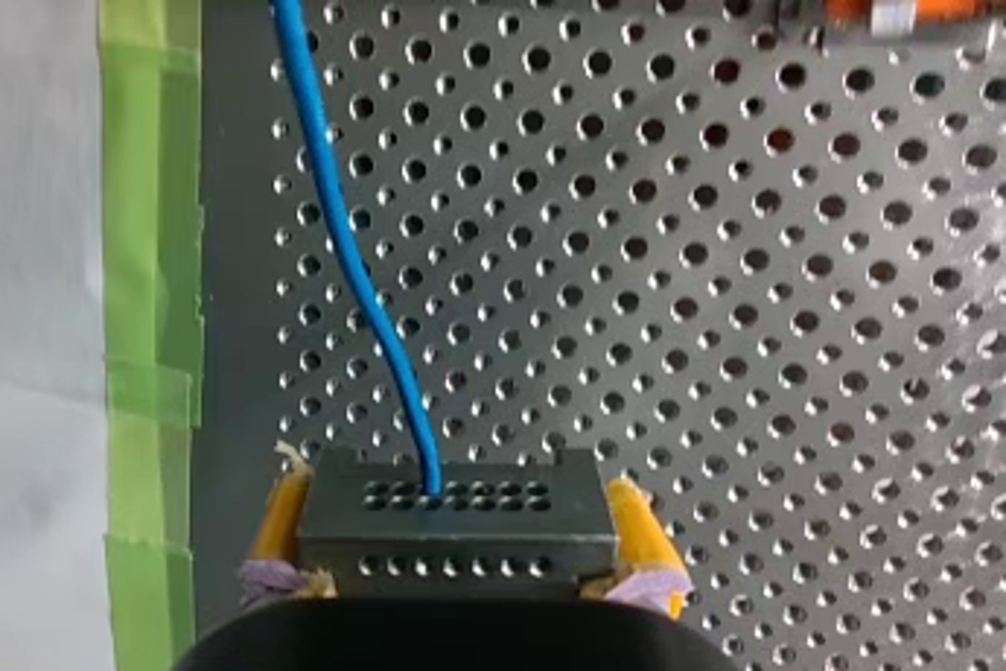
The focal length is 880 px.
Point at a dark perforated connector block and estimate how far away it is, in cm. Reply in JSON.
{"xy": [514, 535], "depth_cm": 12.0}
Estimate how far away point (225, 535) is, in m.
0.394
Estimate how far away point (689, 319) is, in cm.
31.3
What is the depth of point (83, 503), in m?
0.406
